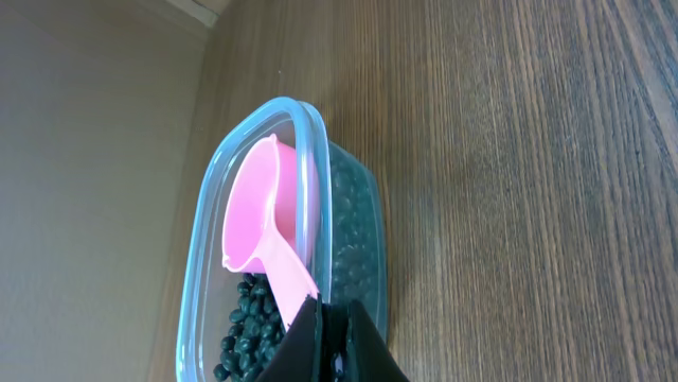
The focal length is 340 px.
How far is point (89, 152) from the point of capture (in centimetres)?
43.0

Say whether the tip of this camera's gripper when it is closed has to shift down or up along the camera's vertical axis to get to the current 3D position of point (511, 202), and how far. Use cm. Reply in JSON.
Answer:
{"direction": "up", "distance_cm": 3.0}

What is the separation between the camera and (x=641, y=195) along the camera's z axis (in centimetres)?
11.9

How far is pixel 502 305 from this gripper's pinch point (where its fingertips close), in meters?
0.09

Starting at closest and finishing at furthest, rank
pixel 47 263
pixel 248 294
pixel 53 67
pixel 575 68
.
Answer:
pixel 575 68
pixel 248 294
pixel 47 263
pixel 53 67

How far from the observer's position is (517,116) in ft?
0.52

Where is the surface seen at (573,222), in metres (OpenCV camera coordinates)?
(0.092, 0.012, 0.132)

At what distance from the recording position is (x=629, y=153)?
0.12 metres

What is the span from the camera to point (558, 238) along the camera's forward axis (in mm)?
134

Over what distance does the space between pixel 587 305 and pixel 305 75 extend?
27.1cm

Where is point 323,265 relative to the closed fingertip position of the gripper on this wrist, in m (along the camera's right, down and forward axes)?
(-0.004, -0.007, 0.034)

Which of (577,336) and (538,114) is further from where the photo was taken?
(538,114)

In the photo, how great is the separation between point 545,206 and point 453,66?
0.10 meters

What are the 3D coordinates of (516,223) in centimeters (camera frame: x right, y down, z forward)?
(7.8, 1.4, 14.8)

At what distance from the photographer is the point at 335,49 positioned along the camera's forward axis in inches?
11.44

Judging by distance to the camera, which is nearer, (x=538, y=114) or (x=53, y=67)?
(x=538, y=114)

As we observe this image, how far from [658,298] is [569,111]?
0.08m

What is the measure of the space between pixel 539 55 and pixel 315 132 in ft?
0.36

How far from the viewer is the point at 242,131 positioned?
0.21 meters

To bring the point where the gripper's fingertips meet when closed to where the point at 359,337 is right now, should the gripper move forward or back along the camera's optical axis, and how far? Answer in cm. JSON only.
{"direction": "back", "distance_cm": 2.5}

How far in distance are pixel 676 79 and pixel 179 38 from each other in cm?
61.9

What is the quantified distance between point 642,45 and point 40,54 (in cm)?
56.8

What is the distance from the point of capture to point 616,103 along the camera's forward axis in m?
0.13

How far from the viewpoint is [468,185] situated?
0.17 meters

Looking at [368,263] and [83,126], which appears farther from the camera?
[83,126]

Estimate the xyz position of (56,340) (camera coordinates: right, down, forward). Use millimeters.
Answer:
(-301, 161, 367)

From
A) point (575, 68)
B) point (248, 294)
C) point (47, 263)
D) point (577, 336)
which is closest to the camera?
point (577, 336)
